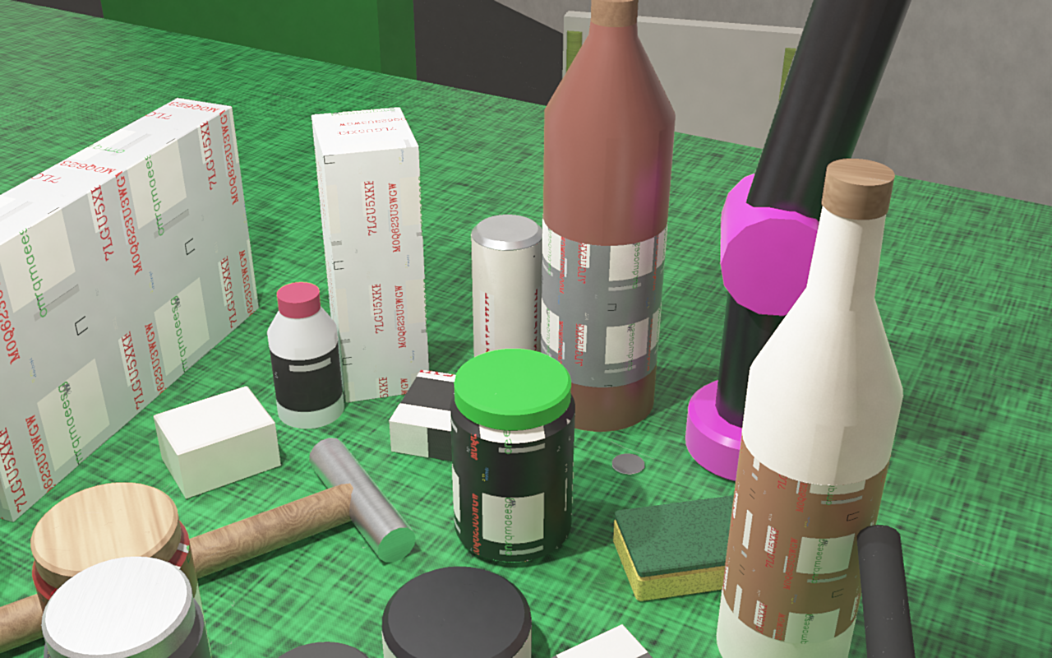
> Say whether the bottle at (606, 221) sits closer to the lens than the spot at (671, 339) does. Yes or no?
yes
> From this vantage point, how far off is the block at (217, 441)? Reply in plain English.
Around 784mm.
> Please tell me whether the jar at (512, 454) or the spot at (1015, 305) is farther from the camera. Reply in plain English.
The spot at (1015, 305) lies farther out.
